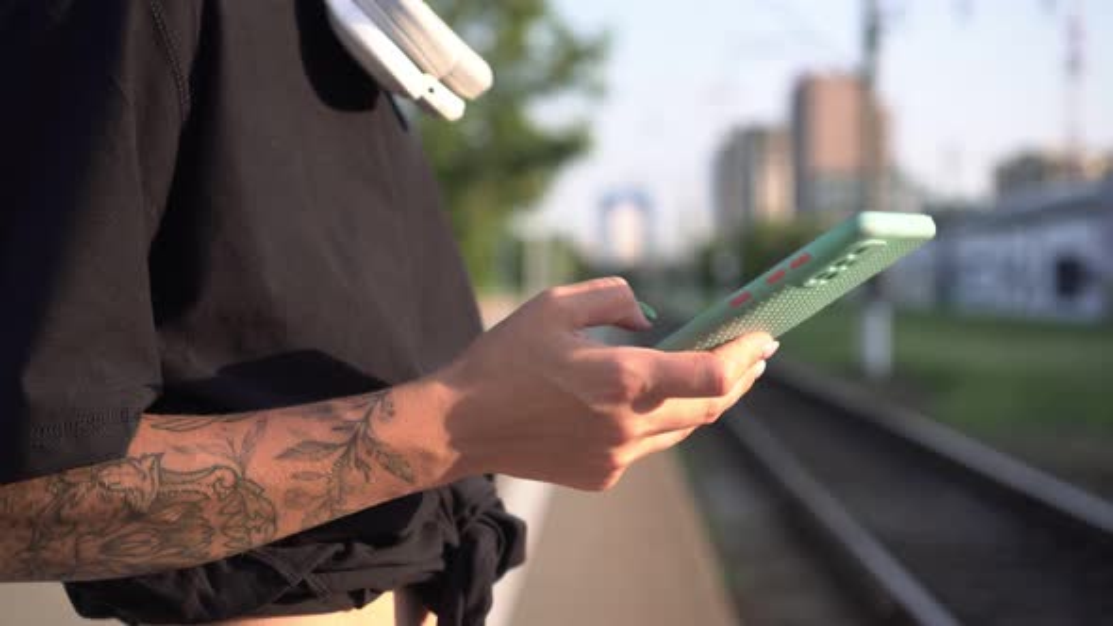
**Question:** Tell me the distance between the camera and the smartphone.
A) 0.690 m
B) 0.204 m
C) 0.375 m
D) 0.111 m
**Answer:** A

